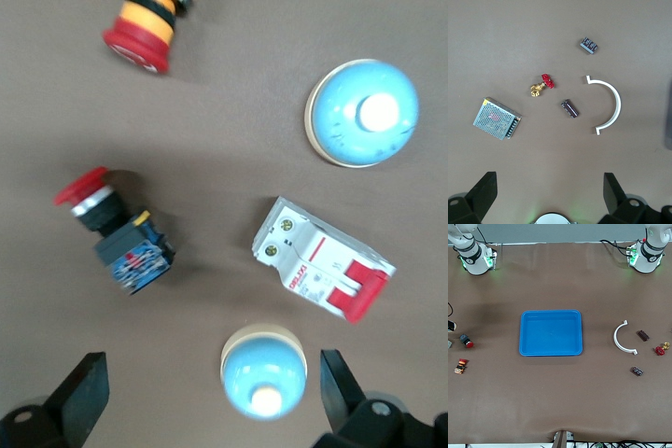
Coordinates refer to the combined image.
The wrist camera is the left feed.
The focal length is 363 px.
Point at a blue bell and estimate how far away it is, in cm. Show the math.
Location: (263, 371)
Edge pixels: (219, 372), (307, 372)
Size in the image = 307 - 219 = 88 px
Physical size: about 6.1 cm
Depth = focal length * physical size / size in the image = 363 * 6.1 / 88 = 25.2 cm
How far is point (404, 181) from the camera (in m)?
0.241
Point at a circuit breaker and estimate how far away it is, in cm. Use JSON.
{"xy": [324, 271], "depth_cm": 18.8}
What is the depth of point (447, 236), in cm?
25.0
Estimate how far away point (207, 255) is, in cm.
25.4
